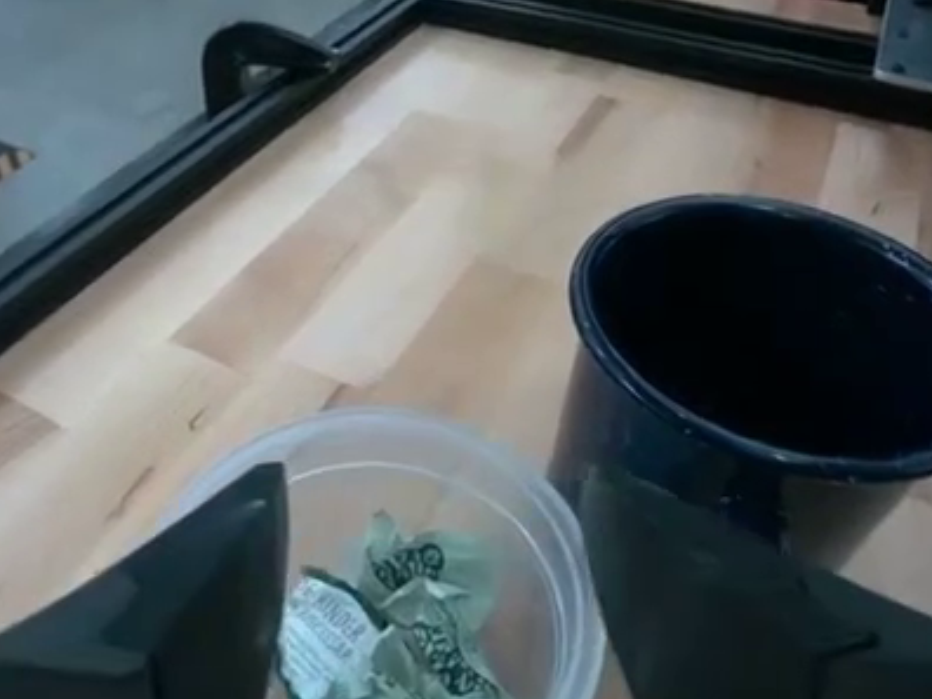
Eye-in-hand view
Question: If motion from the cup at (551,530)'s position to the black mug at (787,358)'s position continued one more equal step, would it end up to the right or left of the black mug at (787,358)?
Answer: right

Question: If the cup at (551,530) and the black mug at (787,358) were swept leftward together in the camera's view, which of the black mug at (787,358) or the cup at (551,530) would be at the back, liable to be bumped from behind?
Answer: the black mug

